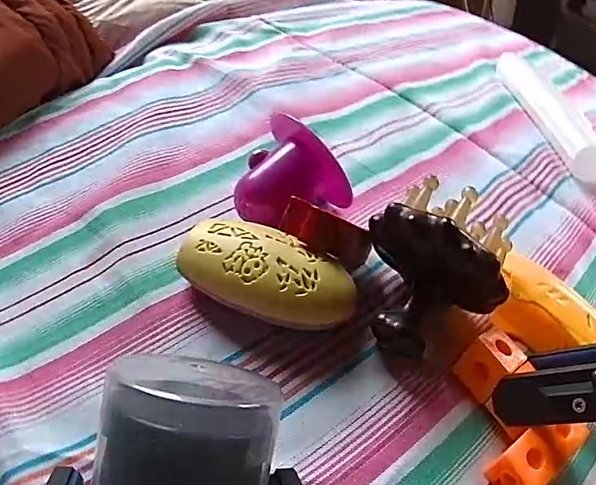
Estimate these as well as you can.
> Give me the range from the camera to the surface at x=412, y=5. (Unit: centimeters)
about 56.8 cm
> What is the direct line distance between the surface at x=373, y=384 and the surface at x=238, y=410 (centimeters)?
about 10.4 cm
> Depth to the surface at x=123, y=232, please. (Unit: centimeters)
about 23.0 cm
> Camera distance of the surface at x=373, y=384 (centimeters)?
about 19.0 cm
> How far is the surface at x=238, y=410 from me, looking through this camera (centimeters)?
about 9.7 cm
